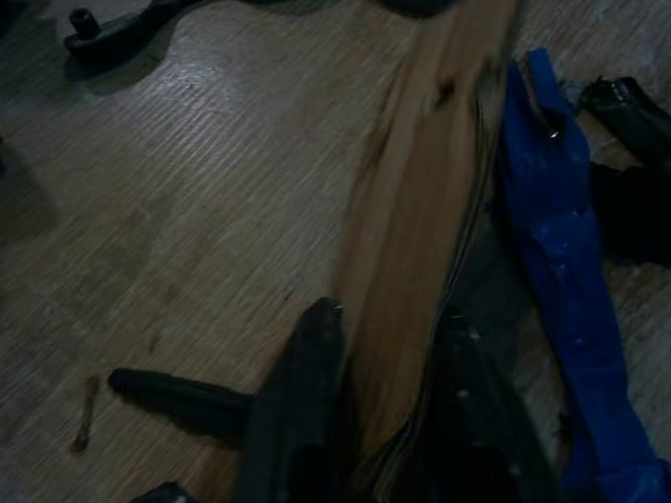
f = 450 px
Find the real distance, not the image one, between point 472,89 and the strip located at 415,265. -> 4.2 cm
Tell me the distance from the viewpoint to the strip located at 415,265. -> 8.7 cm
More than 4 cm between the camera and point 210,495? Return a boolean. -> True
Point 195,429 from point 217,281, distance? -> 3.7 cm
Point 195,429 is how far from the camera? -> 10.6 cm
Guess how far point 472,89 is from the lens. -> 9.7 cm
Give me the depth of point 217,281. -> 12.0 cm
